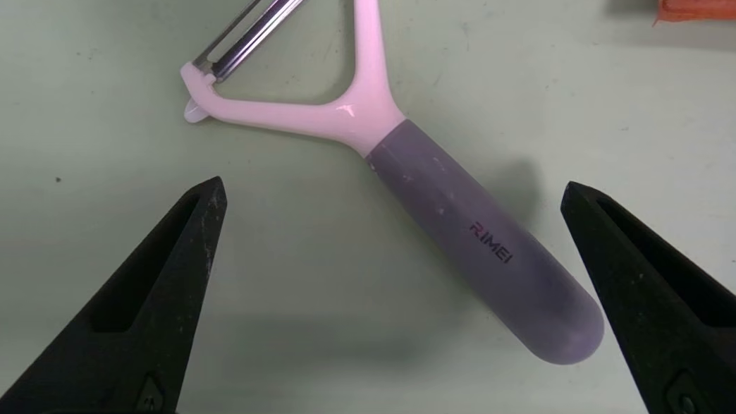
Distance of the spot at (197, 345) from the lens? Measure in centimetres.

around 14.3 centimetres

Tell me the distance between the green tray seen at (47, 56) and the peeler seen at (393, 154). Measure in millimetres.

around 111 millimetres

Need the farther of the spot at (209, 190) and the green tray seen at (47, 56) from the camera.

the green tray seen at (47, 56)

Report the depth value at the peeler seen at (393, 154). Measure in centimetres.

around 12.6 centimetres

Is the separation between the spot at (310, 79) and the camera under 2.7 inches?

no

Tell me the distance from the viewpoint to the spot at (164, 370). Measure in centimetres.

around 8.0 centimetres

